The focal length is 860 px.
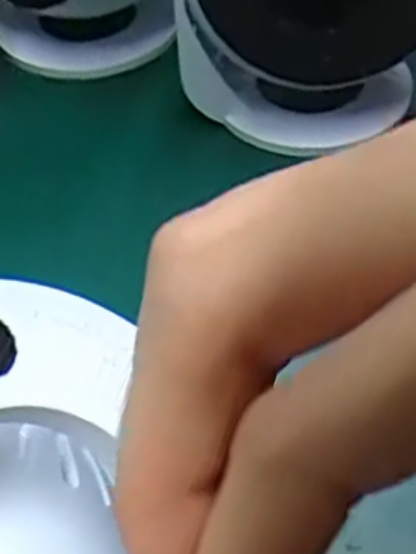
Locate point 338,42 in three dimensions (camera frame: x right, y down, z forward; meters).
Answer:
(0.047, -0.084, 0.304)

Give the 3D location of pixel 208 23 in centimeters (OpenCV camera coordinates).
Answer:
(0.0, -9.1, 30.8)

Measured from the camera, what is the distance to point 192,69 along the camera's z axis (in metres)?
0.330

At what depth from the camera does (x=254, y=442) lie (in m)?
0.093

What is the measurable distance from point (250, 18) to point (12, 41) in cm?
13.6

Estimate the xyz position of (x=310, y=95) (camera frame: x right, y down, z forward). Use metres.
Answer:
(0.039, -0.069, 0.327)

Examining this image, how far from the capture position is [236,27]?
0.303 metres

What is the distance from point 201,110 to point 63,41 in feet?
0.267

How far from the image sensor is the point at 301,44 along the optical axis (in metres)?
0.305

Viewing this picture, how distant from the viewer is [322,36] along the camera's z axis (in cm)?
30.3

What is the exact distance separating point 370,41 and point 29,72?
158 millimetres

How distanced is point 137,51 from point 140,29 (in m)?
0.015

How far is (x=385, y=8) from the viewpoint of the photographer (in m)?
0.298

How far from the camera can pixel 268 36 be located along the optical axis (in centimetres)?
30.4

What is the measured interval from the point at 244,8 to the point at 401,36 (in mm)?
59

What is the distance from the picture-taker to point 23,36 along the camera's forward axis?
1.280 feet

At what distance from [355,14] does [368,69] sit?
2.4 cm

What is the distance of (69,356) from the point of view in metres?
0.135
